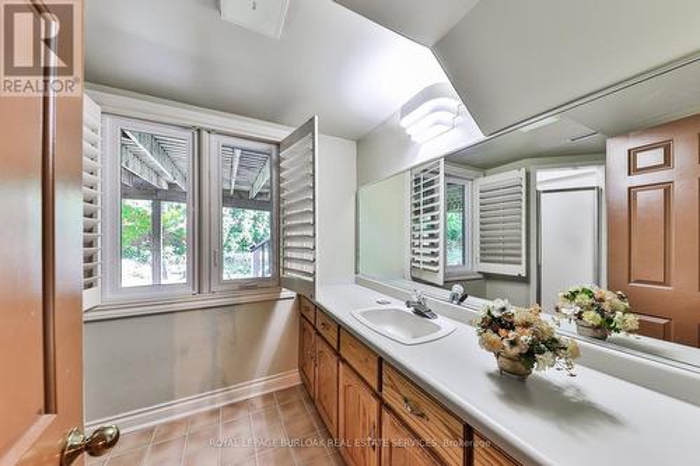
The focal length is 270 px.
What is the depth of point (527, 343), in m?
0.81
